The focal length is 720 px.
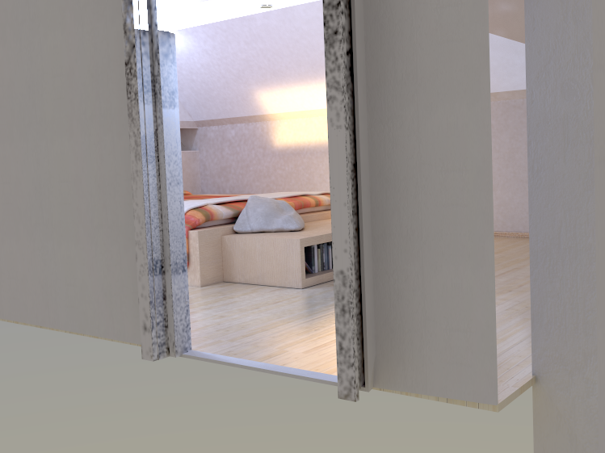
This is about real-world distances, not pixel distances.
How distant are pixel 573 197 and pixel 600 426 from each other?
77cm

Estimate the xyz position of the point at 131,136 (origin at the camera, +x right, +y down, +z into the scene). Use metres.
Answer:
(-0.68, -0.36, 2.83)

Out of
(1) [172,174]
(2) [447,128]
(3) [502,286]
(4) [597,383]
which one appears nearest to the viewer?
(2) [447,128]

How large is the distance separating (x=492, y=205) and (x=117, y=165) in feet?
5.67

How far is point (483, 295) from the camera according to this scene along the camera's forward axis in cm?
219

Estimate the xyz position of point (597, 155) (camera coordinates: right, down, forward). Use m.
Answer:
(0.95, -0.23, 2.32)

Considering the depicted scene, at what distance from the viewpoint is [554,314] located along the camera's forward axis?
7.96 feet

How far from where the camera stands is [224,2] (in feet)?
22.7

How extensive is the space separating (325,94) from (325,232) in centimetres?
302

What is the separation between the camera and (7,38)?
3574mm

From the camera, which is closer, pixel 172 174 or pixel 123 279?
pixel 172 174

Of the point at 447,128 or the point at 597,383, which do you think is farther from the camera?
the point at 597,383

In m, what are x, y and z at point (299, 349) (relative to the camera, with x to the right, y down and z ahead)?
(-0.01, 0.50, 2.95)

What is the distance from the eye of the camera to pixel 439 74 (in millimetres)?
2206

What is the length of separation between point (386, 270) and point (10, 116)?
2273mm

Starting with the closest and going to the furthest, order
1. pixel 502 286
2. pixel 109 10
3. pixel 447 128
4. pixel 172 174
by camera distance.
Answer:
pixel 447 128
pixel 172 174
pixel 109 10
pixel 502 286

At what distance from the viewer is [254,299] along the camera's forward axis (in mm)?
4079

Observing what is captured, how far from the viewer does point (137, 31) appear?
2769mm

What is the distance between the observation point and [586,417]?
2398 millimetres

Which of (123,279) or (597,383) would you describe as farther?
(123,279)

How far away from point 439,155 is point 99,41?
5.64 feet

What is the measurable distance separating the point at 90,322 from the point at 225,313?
0.69m

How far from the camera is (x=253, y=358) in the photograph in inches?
112
